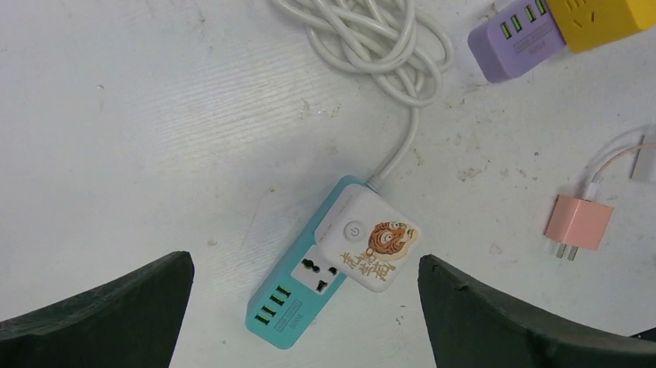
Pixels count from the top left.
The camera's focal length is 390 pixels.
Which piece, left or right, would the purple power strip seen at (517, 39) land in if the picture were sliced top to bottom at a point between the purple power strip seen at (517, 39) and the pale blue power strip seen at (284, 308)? right
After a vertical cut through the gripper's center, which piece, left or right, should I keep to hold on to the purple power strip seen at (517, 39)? right
